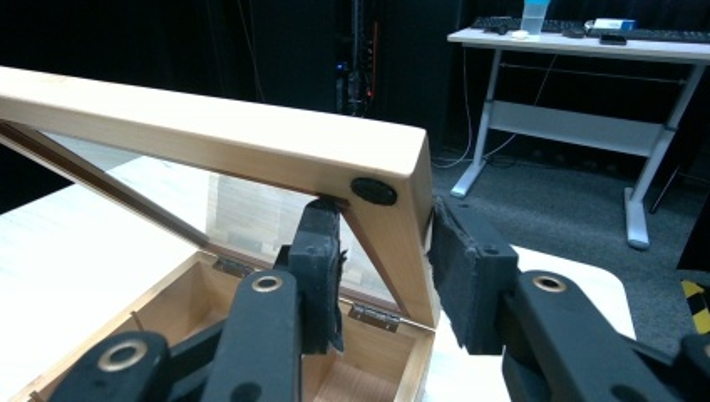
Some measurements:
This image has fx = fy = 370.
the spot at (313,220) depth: 3 in
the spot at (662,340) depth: 44 in
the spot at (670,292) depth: 50 in
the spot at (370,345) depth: 11 in
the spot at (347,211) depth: 4 in
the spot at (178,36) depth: 58 in
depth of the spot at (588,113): 67 in
